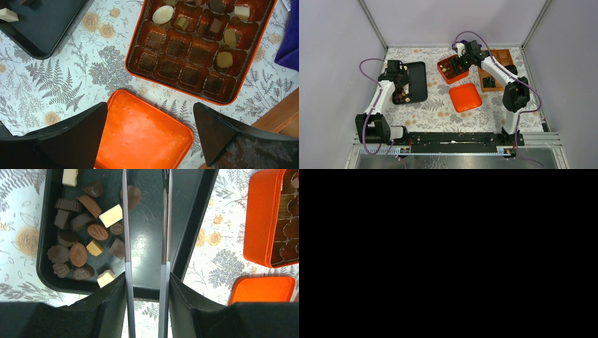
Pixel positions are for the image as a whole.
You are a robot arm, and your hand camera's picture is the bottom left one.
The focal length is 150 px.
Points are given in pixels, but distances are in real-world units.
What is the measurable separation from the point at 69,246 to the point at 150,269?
14.3cm

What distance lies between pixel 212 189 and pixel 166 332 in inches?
9.29

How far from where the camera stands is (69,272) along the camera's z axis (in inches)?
9.85

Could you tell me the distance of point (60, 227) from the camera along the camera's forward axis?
0.691 ft

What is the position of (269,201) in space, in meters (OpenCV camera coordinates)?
(0.208, -0.094, 0.262)

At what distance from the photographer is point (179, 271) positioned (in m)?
0.290

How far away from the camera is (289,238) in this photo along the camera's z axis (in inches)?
11.72

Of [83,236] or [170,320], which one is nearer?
[170,320]

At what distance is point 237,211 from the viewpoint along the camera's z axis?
30.3 centimetres

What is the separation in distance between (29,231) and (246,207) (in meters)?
0.392

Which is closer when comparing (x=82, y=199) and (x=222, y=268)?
(x=82, y=199)

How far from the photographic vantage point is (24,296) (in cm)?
24.9

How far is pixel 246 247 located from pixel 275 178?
0.433 feet

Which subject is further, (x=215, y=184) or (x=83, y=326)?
(x=215, y=184)

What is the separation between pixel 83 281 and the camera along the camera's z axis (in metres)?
0.259

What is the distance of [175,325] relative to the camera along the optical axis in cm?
10.1

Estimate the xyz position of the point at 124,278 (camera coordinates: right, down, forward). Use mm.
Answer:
(-21, 19, 125)

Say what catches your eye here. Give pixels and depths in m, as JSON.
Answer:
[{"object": "black tray", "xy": [148, 253], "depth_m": 0.281}]
